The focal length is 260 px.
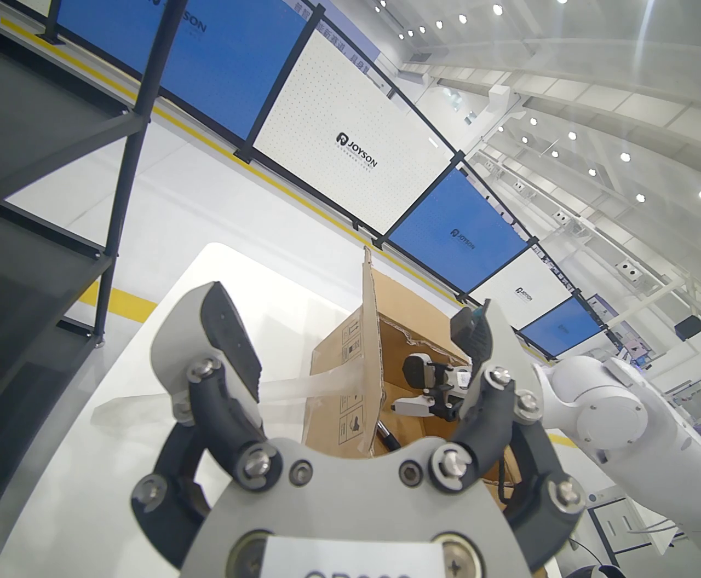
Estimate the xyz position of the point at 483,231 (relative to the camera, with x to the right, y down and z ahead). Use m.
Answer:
(1.287, -0.590, 2.629)

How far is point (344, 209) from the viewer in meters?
2.48

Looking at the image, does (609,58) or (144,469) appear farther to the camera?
(609,58)

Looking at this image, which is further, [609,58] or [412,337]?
[609,58]

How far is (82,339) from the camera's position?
0.73 m

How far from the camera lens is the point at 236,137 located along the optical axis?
206.0 centimetres

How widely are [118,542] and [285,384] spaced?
230 mm

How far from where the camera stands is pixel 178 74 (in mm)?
1774

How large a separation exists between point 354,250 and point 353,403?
2.07 meters

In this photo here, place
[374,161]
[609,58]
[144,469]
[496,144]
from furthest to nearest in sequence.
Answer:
[496,144] > [609,58] > [374,161] > [144,469]

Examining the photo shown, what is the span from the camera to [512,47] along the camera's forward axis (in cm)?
492.1

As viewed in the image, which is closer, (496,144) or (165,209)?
(165,209)

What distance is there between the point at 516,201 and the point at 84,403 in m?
7.01

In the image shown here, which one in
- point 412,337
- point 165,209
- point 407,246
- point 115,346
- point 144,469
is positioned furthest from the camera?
point 407,246

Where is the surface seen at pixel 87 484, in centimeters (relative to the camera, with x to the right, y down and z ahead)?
(-26.3, 19.1, 22.9)

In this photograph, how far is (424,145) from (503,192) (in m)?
4.69

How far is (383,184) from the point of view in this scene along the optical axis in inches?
91.24

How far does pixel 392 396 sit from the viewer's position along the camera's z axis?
1.903 feet

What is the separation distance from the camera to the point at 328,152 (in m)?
2.13

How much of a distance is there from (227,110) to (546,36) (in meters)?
5.93

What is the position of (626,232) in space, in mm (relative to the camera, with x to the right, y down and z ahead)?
(5465, -1156, 4901)

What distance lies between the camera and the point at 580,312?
10.818 ft

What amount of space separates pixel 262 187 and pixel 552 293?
341.7 centimetres
